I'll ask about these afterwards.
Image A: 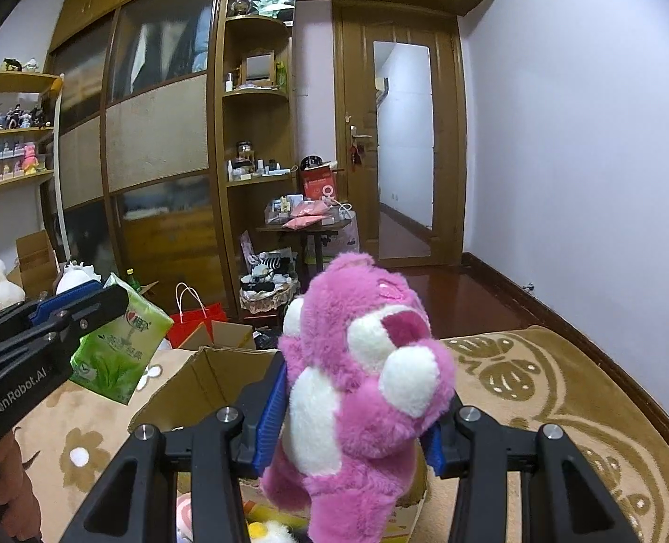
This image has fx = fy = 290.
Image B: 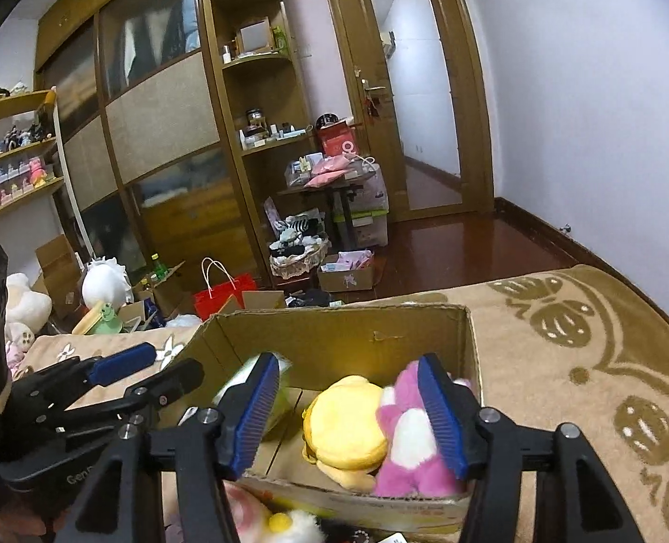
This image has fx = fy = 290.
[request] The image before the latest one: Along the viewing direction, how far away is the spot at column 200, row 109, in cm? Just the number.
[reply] 109.8
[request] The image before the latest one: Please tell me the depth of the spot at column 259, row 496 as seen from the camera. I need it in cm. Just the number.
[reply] 15.1
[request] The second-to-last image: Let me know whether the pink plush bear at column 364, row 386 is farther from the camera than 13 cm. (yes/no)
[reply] No
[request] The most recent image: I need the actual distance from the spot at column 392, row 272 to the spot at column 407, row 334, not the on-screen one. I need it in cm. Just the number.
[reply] 121.7
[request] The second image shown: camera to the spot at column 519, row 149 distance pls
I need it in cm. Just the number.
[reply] 141.9
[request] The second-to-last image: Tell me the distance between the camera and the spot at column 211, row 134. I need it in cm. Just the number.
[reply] 114.0
